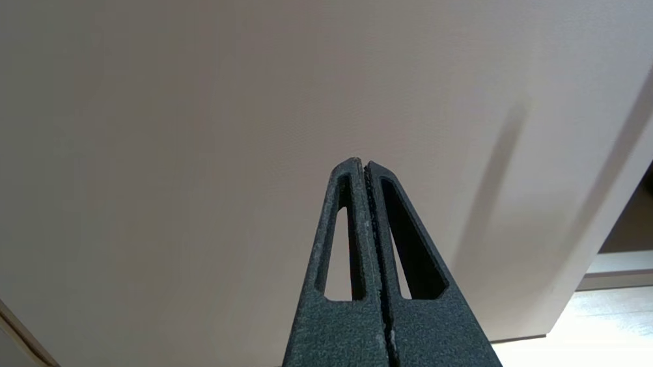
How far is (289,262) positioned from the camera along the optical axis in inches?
24.72

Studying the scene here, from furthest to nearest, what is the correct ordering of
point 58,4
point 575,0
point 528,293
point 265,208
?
point 528,293 > point 265,208 > point 575,0 > point 58,4

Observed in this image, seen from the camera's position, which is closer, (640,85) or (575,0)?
(575,0)

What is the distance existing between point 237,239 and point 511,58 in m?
0.409

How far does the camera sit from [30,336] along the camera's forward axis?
2.266ft

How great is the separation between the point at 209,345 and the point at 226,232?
11.20 inches

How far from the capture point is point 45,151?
469 mm

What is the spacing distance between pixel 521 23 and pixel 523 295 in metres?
0.517

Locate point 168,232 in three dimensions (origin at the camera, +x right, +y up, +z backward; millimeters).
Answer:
(-212, -66, -565)

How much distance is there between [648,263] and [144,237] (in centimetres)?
104.9

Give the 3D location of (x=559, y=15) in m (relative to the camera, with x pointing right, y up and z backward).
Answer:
(0.242, 0.174, -0.440)

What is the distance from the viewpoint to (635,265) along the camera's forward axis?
944mm

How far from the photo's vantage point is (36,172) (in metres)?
0.483

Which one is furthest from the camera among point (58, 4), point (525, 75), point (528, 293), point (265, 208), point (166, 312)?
point (528, 293)

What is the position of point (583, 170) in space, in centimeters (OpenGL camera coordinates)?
(35.5, 1.8, -58.4)

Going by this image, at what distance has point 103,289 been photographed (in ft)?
2.037

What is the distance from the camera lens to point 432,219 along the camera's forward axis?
0.608 m

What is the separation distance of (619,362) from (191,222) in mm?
871

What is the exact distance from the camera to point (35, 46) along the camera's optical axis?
39.8cm

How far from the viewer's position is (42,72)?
41.4 cm

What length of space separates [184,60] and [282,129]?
0.126m

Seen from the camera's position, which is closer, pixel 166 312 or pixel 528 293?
pixel 166 312
